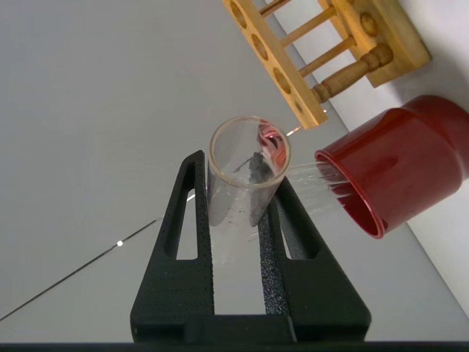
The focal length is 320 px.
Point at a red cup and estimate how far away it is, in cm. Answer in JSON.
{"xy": [402, 161], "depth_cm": 21.3}
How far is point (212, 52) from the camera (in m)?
0.440
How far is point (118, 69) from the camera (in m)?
0.449
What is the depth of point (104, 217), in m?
0.470
